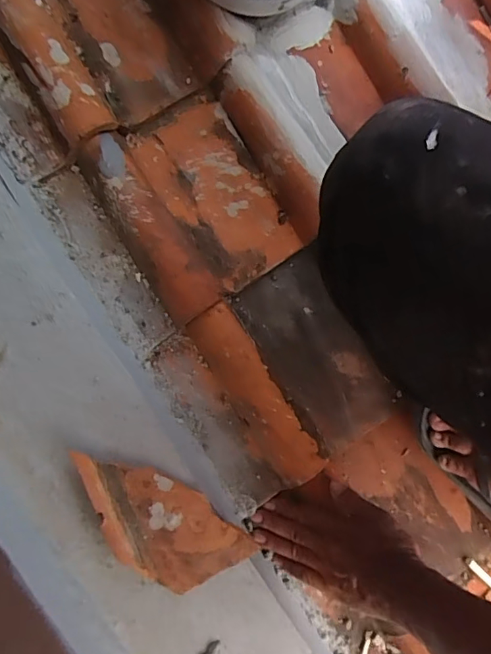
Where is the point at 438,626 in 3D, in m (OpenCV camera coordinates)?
(0.157, 0.244, 0.391)

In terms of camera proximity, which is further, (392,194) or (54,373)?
(54,373)

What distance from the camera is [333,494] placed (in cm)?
55.5

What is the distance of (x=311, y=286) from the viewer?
0.602 m

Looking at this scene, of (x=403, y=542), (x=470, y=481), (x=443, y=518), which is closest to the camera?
(x=403, y=542)

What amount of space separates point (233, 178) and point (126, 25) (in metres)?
0.212

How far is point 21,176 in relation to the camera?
53.9 cm

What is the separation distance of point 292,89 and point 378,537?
0.526 meters

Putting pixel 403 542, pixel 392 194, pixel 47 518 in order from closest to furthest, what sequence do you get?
pixel 392 194, pixel 47 518, pixel 403 542

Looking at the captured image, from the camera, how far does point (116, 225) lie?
554mm

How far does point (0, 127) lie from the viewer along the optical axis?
1.762ft

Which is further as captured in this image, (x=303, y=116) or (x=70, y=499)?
(x=303, y=116)

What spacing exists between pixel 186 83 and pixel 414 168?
0.374m

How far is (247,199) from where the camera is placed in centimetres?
58.3

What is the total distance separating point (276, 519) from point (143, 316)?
0.288 m

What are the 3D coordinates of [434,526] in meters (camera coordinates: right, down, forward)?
(0.244, 0.257, 0.621)

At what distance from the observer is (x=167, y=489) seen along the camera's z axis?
0.473m

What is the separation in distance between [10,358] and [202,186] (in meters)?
0.287

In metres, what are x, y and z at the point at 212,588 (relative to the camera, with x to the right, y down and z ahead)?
(-0.034, 0.267, 0.491)

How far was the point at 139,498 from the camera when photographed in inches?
18.36

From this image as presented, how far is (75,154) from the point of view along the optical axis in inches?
20.96

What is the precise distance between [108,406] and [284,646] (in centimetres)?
31.0

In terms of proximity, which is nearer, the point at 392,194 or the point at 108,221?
the point at 392,194
